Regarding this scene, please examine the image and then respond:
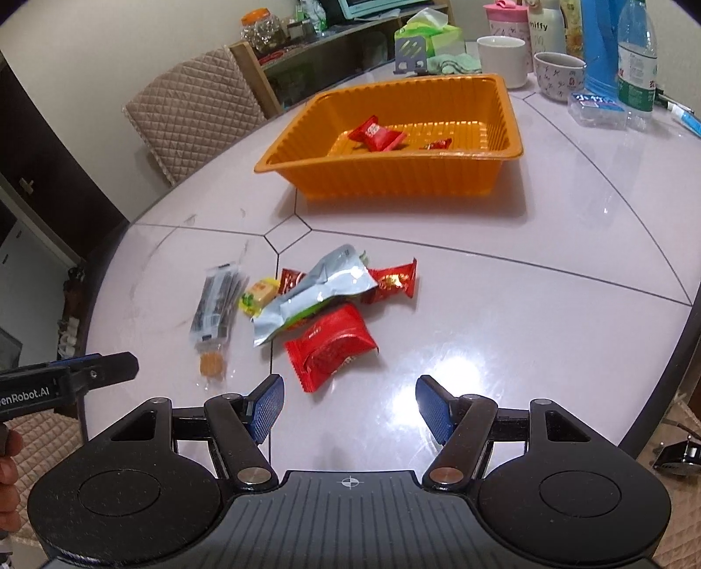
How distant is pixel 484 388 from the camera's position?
0.678 feet

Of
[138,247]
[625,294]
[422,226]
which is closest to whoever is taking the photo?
[625,294]

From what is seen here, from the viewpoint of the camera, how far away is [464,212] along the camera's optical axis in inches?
11.66

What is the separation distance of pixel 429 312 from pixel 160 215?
0.520 m

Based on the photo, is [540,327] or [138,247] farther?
[138,247]

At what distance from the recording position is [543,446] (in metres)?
0.061

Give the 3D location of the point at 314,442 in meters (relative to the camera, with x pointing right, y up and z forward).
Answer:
(-0.026, -0.102, 0.223)

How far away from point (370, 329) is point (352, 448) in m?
0.094

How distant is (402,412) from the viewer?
0.216 metres

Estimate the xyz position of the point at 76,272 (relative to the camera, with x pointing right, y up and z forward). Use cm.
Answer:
(-247.7, 27.0, 219.7)

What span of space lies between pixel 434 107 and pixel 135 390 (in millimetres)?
518

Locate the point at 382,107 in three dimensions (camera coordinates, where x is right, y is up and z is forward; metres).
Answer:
(0.047, 0.277, 0.405)

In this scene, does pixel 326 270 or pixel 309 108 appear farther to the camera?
pixel 309 108

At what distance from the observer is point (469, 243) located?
0.900 ft

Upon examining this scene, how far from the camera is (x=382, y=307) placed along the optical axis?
10.53 inches

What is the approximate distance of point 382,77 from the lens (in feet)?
1.876

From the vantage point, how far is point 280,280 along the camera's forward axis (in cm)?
29.5

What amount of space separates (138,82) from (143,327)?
1.195m

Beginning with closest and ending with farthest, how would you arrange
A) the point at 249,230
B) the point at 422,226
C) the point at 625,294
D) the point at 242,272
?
1. the point at 625,294
2. the point at 422,226
3. the point at 242,272
4. the point at 249,230

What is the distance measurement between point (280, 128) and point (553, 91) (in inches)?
19.12

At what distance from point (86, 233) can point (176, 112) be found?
7.310 feet

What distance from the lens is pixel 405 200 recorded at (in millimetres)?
329

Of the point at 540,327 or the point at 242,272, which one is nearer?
the point at 540,327
